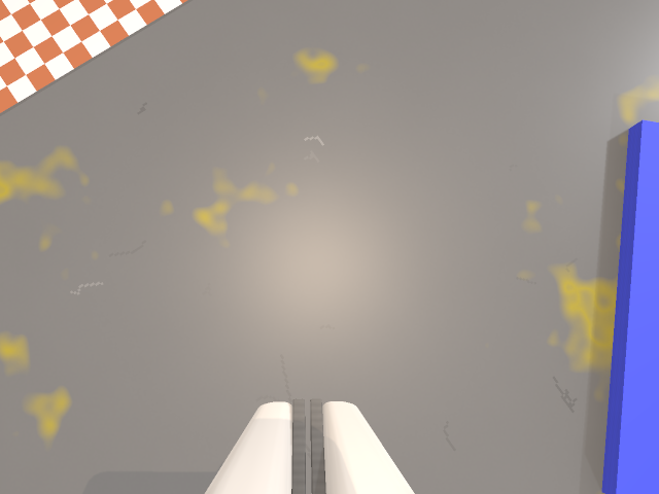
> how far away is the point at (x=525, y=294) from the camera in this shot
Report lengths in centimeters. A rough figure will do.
Approx. 19 centimeters
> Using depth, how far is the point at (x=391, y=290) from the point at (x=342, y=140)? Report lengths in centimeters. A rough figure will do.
Approx. 5 centimeters
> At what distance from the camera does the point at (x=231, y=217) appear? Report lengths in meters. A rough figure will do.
Approx. 0.19 meters
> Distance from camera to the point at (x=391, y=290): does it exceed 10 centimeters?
Yep
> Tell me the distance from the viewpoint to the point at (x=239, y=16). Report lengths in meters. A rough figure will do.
Approx. 0.20 meters
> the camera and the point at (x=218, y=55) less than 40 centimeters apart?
Yep
